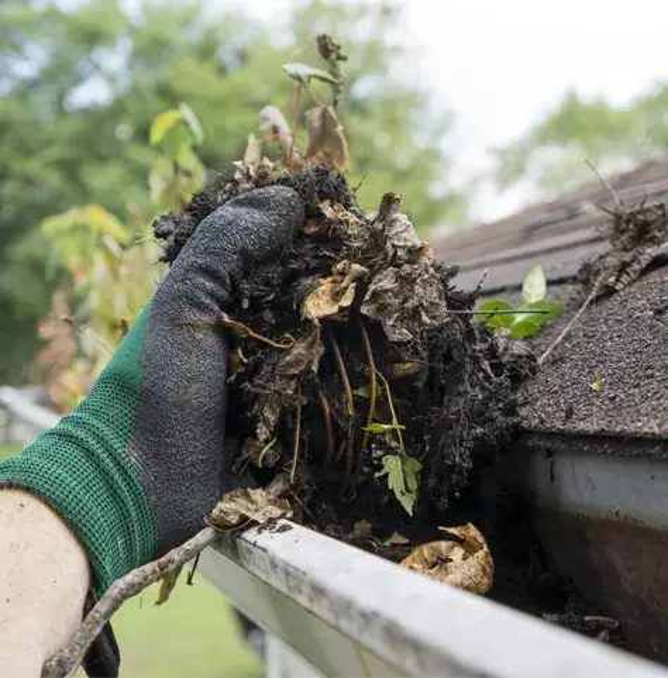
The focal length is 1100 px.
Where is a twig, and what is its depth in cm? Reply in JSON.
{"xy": [347, 398], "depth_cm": 47.0}
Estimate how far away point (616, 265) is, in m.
0.576
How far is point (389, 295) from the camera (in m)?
0.463
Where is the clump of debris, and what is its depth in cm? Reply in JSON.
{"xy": [358, 364], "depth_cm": 47.8}
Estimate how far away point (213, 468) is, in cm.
47.4
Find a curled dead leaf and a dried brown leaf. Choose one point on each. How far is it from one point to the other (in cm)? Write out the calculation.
Curled dead leaf: pixel (455, 560), depth ≈ 44.0 cm
Dried brown leaf: pixel (288, 382), depth ≈ 46.2 cm
Difference in the image plane ≈ 9.7 cm
Depth difference = 46.2 - 44.0 = 2.2 cm
Total distance = sqrt(difference in the image plane^2 + depth difference^2) = sqrt(9.7^2 + 2.2^2) = 9.9 cm
